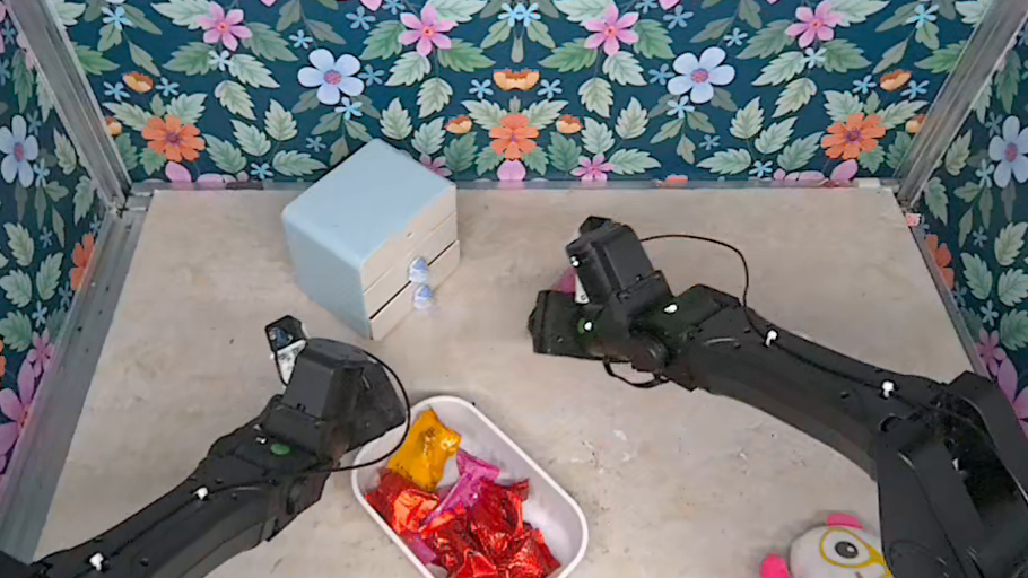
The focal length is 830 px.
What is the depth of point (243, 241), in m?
1.170
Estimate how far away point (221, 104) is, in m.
1.152
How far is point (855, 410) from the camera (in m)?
0.533
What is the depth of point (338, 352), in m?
0.712
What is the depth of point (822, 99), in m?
1.154
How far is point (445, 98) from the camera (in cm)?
115.1
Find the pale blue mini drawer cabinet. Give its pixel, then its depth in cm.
(379, 231), 97.8 cm
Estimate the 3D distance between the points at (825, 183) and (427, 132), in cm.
60.6
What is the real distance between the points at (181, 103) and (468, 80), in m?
0.401
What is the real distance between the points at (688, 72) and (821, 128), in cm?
23.5
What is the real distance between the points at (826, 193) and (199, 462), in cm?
100.4
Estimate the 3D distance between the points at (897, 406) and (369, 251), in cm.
57.7
